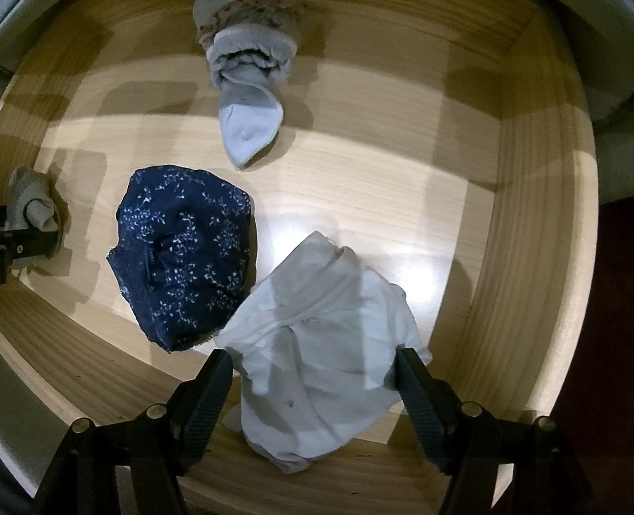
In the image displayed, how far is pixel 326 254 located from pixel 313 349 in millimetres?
40

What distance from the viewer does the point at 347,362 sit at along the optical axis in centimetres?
11.1

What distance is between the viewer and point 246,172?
6.34 inches

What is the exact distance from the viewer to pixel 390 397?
0.357 feet

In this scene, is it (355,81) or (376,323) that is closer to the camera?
(376,323)

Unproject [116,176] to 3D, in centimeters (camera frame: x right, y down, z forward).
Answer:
(-14.8, -6.4, 16.8)

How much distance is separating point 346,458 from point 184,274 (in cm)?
13.3

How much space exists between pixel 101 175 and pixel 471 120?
0.886 feet

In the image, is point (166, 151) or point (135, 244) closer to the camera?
point (135, 244)

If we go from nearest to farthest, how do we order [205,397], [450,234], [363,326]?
[205,397]
[363,326]
[450,234]

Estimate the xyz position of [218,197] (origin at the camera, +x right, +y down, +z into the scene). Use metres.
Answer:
(-0.051, -0.032, 0.140)

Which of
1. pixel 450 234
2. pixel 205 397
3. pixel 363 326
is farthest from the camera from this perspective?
pixel 450 234

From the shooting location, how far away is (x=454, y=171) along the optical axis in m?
0.152

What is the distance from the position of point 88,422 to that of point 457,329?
0.181m

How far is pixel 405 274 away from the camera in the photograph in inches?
6.01

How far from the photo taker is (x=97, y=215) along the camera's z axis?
168mm

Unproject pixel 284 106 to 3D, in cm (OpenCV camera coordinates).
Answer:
(-2.0, -9.6, 16.1)

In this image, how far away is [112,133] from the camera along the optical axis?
17.1 cm

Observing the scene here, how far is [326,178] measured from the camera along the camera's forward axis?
15.8cm

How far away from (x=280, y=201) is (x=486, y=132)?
14.3cm

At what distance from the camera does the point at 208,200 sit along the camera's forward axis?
136 millimetres

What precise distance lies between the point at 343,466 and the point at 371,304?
0.094 meters

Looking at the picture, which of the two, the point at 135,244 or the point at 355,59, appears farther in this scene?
the point at 355,59
